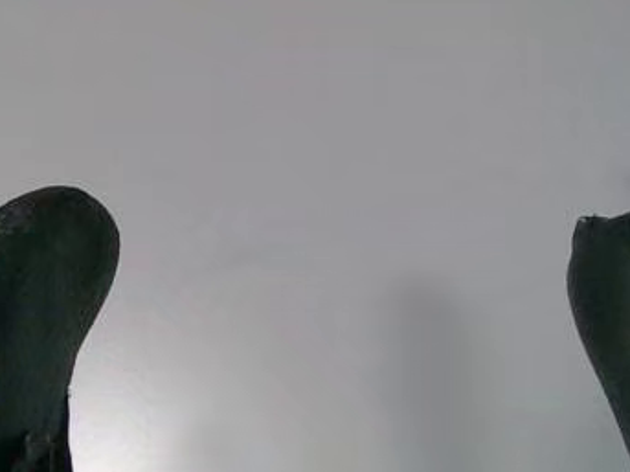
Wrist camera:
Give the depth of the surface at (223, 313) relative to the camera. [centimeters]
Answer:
~20.6 cm.
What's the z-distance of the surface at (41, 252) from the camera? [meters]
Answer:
~0.079 m.
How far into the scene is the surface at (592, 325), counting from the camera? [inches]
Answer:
~4.0 in.
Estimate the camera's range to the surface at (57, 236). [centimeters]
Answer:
~8.4 cm.
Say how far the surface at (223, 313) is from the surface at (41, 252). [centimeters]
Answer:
~12.8 cm.
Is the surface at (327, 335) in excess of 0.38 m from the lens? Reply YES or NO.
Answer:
NO.
